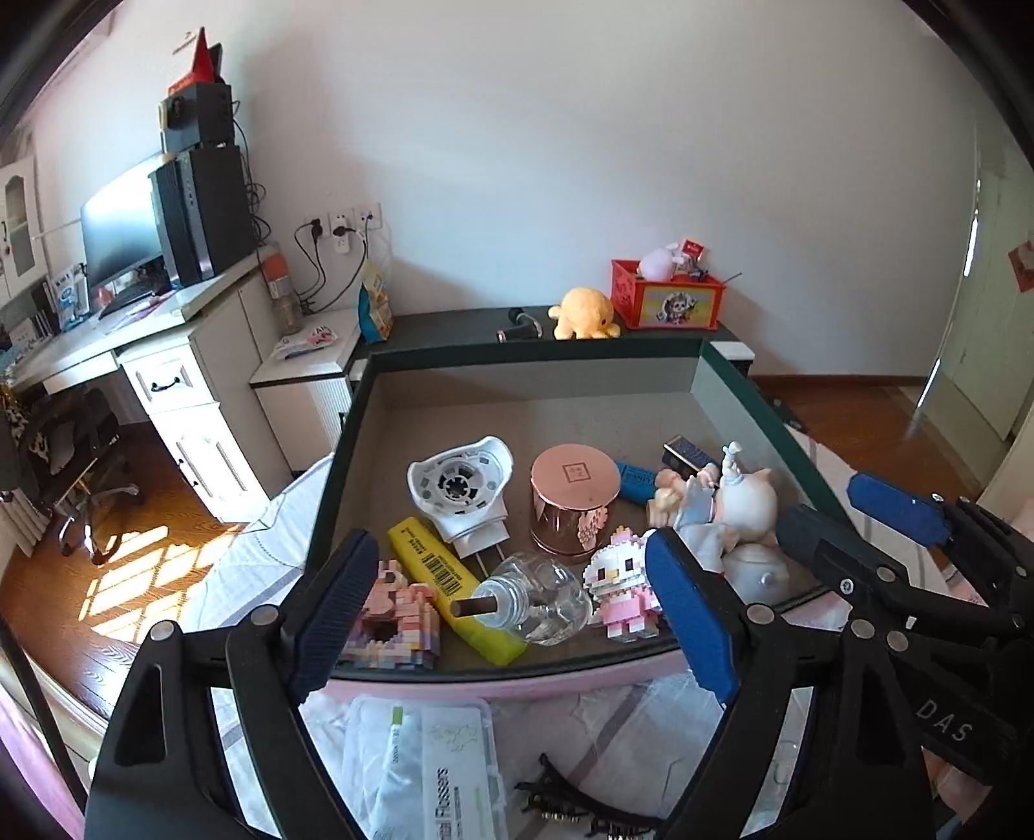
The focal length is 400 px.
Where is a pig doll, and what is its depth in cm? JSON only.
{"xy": [731, 509], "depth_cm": 19.4}
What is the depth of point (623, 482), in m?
0.239
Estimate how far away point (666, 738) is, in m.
0.132
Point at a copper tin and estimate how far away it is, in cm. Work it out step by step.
Position in the image: (573, 501)
Opposite edges: (531, 488), (608, 511)
Size in the image = √((608 − 531)² + (511 − 488)²) = 80 px
Physical size ≈ 4.0 cm
Depth = focal length × physical size ÷ size in the image = 400 × 4.0 ÷ 80 = 20.0 cm
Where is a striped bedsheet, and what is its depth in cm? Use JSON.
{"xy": [271, 536], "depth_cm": 22.3}
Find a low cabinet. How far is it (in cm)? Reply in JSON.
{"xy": [452, 329], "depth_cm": 114.7}
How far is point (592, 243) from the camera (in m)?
1.167
